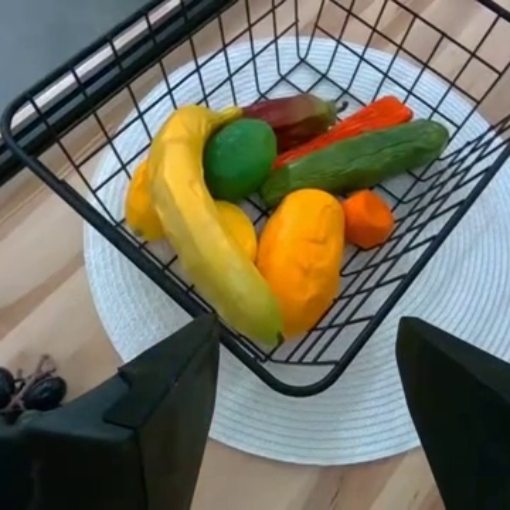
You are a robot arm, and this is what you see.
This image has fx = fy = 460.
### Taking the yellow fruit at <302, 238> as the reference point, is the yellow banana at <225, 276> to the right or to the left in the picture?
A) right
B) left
B

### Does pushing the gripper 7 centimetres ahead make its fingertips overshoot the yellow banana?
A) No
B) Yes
A

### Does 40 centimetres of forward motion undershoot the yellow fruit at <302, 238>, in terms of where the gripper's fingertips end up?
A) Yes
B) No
B

